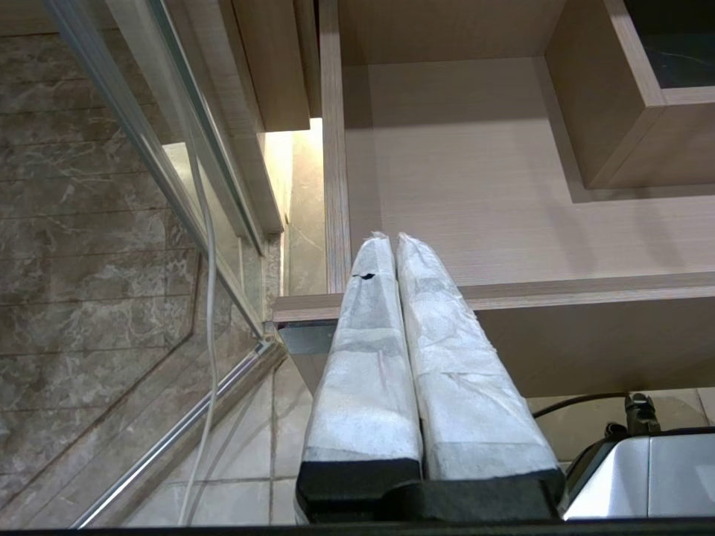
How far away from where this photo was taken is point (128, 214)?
68.3 centimetres

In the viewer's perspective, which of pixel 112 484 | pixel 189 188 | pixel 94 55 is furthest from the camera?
pixel 112 484

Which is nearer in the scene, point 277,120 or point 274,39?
point 274,39

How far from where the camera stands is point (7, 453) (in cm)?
52.6

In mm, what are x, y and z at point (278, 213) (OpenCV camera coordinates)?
(-107, -71, 630)

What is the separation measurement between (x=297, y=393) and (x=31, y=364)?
321 mm

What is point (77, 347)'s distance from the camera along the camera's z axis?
1.918 ft

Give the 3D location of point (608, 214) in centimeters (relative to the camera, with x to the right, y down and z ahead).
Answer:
(22.5, -4.9, 44.8)

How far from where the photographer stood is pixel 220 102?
457 mm

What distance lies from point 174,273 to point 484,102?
0.442m

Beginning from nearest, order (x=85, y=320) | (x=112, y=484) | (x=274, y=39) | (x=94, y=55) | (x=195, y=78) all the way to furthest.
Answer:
(x=94, y=55) < (x=195, y=78) < (x=274, y=39) < (x=112, y=484) < (x=85, y=320)

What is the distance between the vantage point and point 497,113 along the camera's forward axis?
1.628 feet

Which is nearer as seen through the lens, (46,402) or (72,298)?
(46,402)

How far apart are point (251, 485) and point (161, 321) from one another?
231 mm

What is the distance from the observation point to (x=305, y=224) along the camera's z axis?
2.392 ft

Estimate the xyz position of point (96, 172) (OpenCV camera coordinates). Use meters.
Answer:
(-0.393, -0.143, 0.712)

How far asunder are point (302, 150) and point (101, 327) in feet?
1.315

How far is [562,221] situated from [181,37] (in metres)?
0.361

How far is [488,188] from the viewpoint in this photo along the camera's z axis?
0.459m

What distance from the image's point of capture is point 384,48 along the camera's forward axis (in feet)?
1.661

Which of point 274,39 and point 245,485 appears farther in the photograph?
point 245,485

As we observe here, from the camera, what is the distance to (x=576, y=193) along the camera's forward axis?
457 millimetres

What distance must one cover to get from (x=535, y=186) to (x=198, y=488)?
48.9cm
